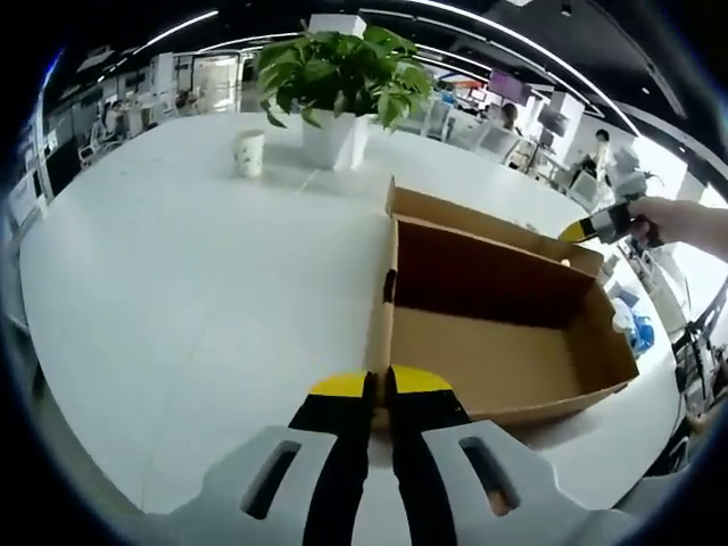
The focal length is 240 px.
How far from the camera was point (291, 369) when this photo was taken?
18.1 centimetres

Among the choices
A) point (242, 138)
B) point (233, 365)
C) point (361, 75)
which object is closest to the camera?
point (233, 365)

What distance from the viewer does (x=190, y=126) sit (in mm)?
700

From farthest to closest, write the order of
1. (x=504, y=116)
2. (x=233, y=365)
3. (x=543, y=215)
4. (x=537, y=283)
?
(x=504, y=116)
(x=543, y=215)
(x=537, y=283)
(x=233, y=365)

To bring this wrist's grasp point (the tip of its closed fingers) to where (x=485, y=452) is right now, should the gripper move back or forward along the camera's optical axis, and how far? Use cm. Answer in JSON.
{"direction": "back", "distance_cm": 8.0}

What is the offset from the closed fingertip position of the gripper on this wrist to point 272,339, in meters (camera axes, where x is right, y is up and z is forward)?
(-0.089, -0.019, 0.072)

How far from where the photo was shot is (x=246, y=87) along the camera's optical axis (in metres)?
3.969

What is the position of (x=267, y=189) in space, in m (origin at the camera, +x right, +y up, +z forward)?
(-0.184, 0.127, 0.376)

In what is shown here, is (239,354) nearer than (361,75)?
Yes

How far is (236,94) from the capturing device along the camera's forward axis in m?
3.891

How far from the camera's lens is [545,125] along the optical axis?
97.12 inches

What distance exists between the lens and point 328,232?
31.8cm

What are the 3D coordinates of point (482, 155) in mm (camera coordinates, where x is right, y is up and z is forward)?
(1066, 1050, 2025)

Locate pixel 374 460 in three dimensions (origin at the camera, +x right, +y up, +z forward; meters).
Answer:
(0.001, -0.150, 0.137)

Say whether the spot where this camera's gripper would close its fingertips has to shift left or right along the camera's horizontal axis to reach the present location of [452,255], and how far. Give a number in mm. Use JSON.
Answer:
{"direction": "right", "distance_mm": 75}

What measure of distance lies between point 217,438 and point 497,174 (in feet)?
3.114

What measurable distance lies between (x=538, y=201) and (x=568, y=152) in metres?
5.277

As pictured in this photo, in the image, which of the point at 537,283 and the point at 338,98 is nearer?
the point at 537,283

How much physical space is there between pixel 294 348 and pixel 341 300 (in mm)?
72

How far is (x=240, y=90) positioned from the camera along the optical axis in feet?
12.738

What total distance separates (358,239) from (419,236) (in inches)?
5.06

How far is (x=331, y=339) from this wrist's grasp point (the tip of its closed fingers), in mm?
95

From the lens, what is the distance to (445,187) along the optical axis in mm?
518

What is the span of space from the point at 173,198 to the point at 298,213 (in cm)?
26.3

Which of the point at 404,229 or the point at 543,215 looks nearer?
the point at 404,229

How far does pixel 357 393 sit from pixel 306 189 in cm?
37.4

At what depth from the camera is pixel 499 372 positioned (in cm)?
20.6
